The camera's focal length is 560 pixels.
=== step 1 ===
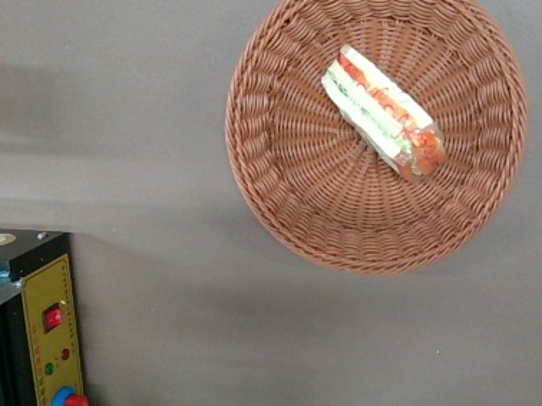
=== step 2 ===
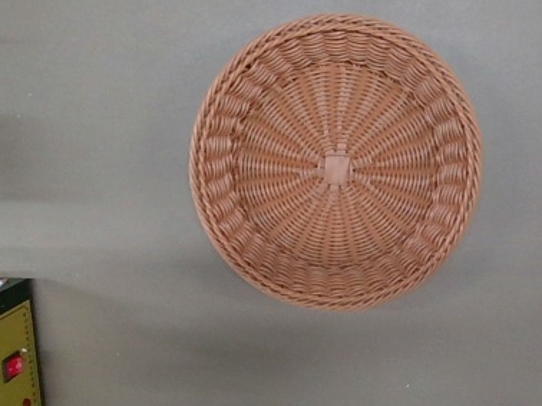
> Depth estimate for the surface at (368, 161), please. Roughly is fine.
~597 mm
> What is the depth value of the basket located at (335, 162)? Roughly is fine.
~601 mm
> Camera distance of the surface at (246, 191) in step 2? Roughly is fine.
~613 mm
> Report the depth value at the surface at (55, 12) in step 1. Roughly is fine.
~629 mm
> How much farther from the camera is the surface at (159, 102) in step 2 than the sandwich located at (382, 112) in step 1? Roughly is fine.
133 mm
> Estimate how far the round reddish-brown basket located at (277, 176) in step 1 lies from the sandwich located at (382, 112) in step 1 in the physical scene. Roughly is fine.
~154 mm
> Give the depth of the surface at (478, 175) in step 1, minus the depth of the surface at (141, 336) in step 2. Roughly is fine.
-102 mm
